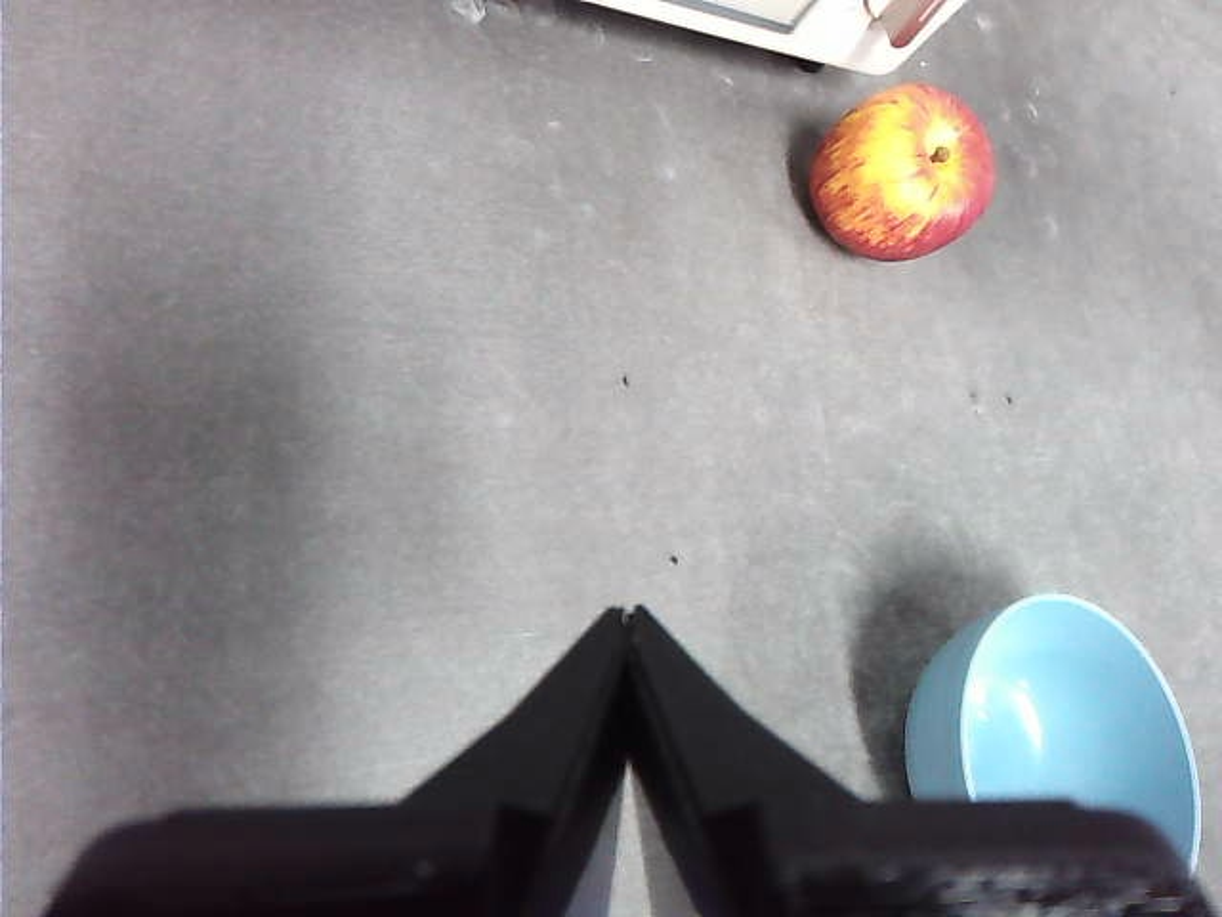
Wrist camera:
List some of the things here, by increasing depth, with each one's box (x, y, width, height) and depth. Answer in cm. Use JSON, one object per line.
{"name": "light blue cup", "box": [905, 594, 296, 275], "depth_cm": 36.5}
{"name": "red yellow apple", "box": [810, 84, 185, 176], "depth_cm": 37.4}

